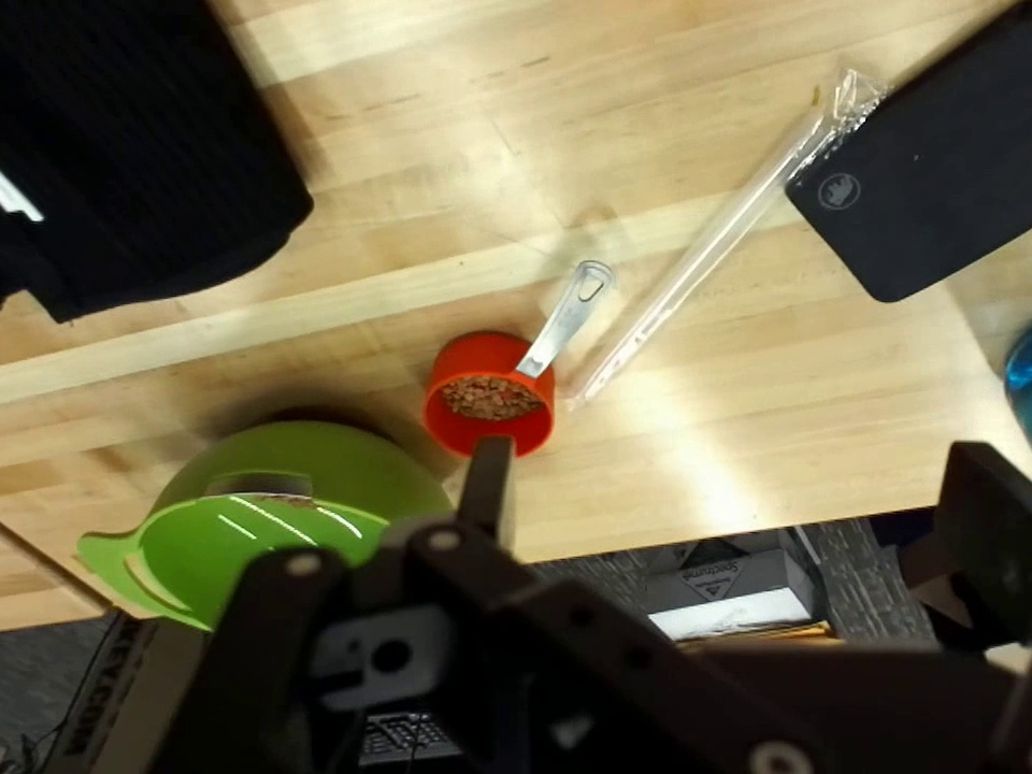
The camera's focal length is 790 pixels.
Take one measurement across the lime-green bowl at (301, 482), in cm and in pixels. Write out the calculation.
Physical size ≈ 20.5 cm
Edge pixels: (107, 583), (403, 451)
Size in pixels = √((403 − 107)² + (583 − 451)²) = 324 px
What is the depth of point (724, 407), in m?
0.476
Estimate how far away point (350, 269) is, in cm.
40.8
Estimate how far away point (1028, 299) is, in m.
0.413
